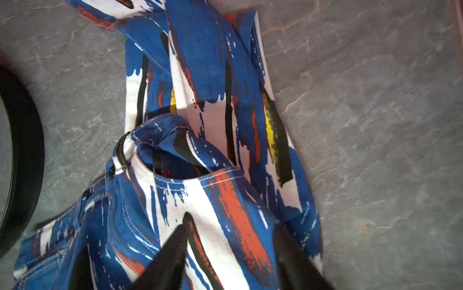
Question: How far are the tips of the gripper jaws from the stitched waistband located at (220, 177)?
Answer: 5.7 centimetres

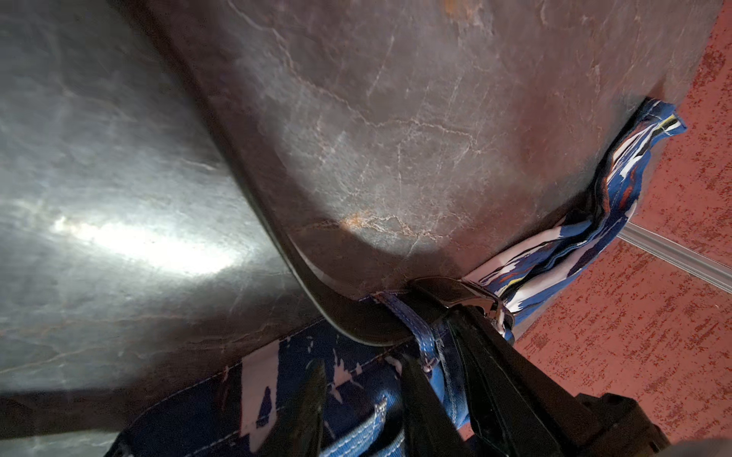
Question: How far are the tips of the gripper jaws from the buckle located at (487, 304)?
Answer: 15.1 centimetres

